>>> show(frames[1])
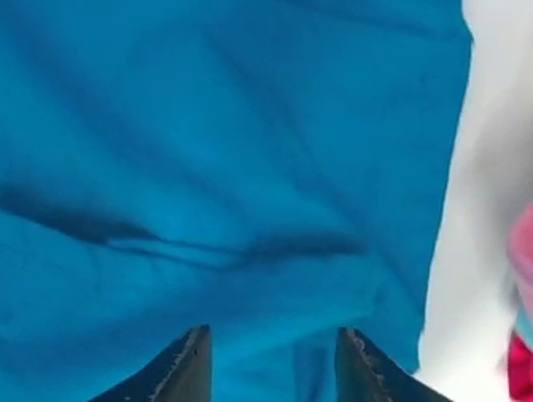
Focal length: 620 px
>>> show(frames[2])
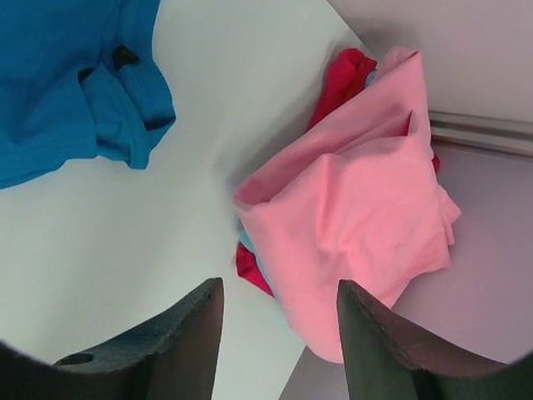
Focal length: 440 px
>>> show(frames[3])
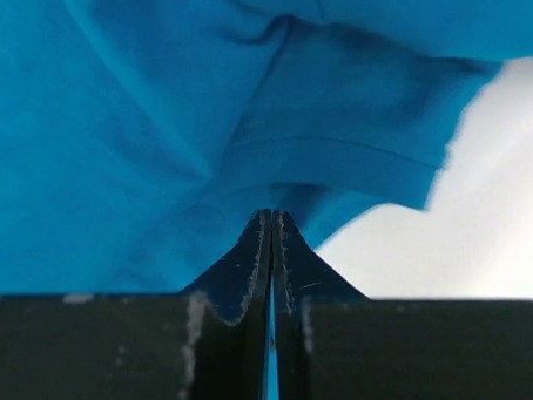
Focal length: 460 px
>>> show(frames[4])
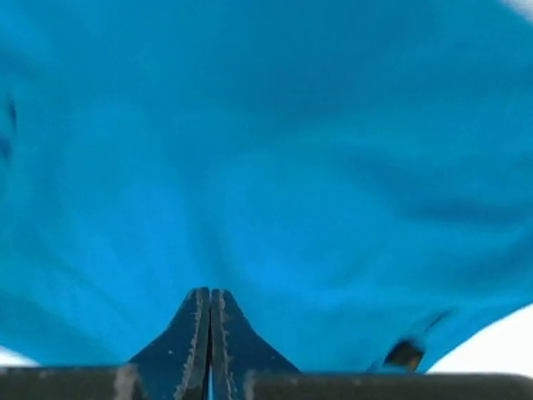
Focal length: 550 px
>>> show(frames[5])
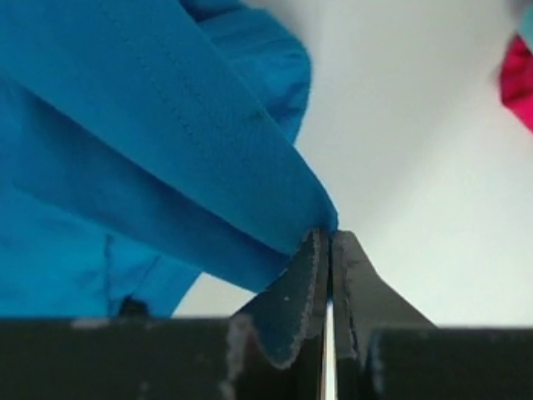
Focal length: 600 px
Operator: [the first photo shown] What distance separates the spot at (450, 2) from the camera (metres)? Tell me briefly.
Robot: 0.222 m or so.
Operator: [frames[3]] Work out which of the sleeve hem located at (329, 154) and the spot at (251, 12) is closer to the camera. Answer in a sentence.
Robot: The spot at (251, 12) is nearer.
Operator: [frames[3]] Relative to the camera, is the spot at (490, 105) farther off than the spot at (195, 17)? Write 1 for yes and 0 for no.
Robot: 1
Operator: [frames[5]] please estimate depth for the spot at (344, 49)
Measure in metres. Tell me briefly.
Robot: Estimated at 0.238 m.
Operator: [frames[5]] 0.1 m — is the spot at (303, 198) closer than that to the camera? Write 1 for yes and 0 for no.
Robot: 0
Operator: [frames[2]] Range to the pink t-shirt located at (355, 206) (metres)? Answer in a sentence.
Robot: That's 0.347 m.
